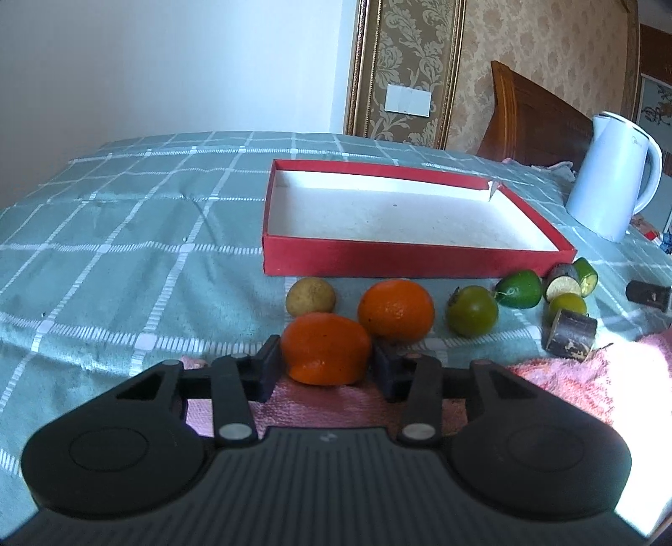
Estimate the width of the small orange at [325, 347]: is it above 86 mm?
Nope
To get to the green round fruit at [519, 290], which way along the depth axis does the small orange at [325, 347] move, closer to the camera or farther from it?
Farther
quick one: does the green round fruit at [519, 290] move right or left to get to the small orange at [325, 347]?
Left
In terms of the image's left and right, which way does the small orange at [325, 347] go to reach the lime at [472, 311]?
Right
